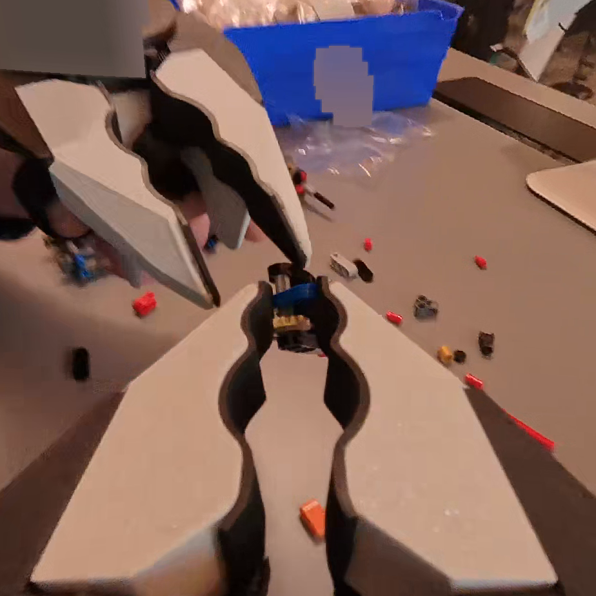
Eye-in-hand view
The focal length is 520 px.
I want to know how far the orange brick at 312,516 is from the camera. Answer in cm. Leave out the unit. 22.1
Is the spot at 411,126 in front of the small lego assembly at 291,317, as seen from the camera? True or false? false
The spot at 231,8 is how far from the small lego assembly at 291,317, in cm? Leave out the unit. 51.2
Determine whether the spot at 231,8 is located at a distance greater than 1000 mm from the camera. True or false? false
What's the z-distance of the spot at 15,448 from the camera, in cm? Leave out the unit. 25.0
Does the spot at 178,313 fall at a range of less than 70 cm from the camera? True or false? true
